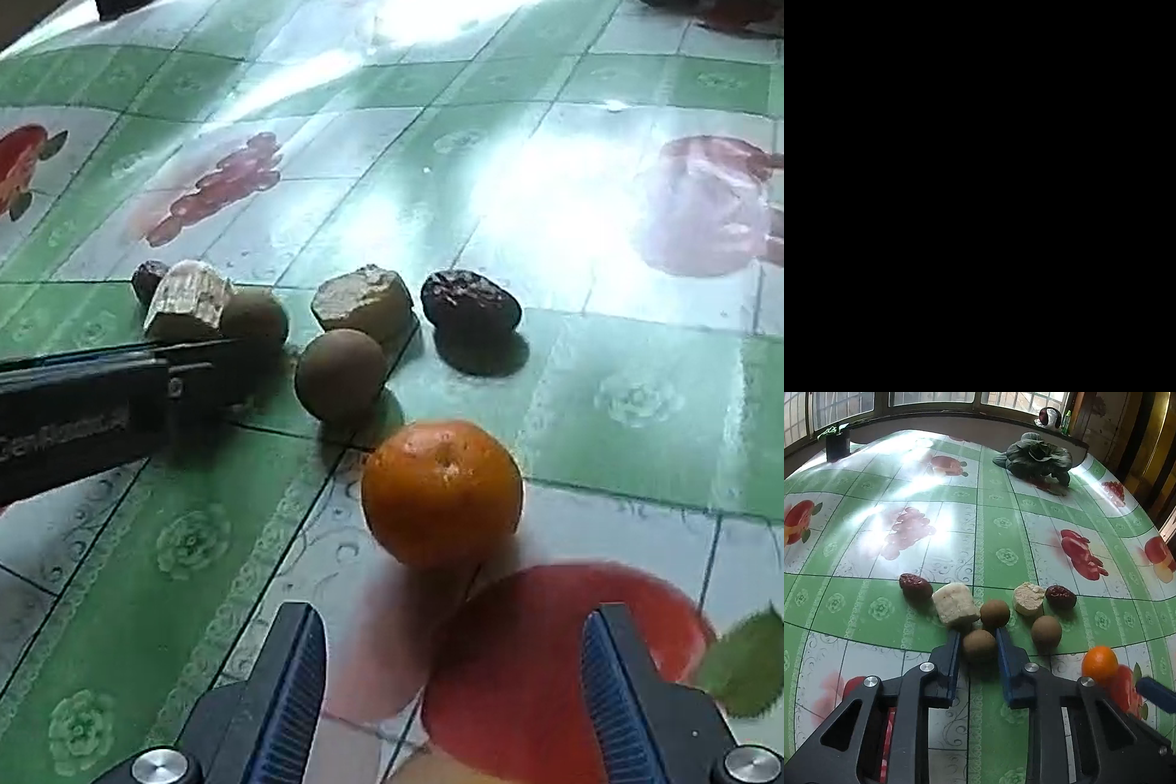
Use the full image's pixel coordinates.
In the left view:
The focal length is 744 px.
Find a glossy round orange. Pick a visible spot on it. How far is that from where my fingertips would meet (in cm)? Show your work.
Where the fingertips would meet: at (447, 644), depth ≈ 12.9 cm
Glossy round orange: at (441, 495), depth ≈ 14.8 cm
Forward = object depth − fingertip depth = 14.8 − 12.9 = 1.9 cm
Right of the fingertips ≈ -0.1 cm
Down from the fingertips ≈ -2.6 cm
Total distance = √(forward² + right² + down²) = √(1.9² + (-0.1)² + (-2.6)²) = 3.2 cm
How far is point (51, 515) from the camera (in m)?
0.206
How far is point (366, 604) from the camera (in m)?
0.164
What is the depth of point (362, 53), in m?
0.388
